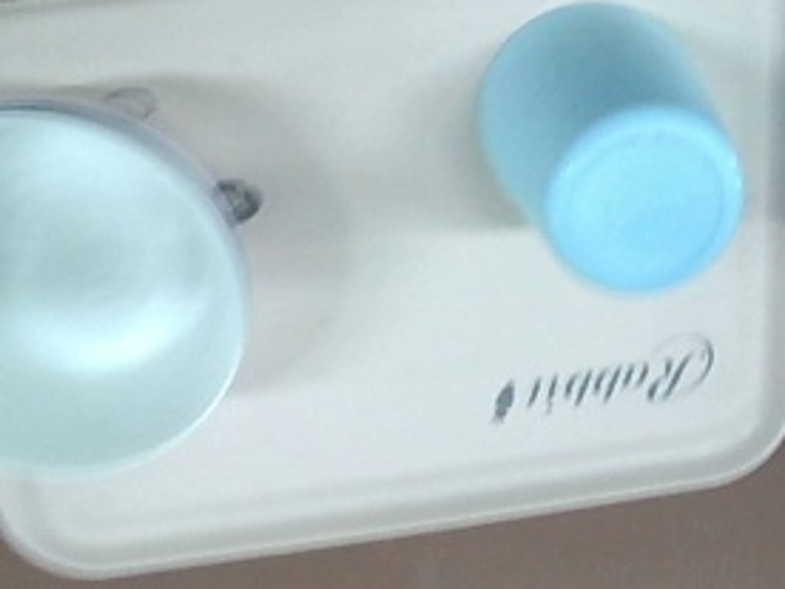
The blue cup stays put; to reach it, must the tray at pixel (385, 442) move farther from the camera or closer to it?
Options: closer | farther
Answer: closer
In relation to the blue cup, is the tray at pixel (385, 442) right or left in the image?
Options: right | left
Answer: left
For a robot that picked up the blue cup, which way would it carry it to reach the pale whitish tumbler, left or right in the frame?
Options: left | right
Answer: left
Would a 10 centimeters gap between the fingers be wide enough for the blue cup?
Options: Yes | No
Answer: Yes
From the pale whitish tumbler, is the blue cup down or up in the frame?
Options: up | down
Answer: up
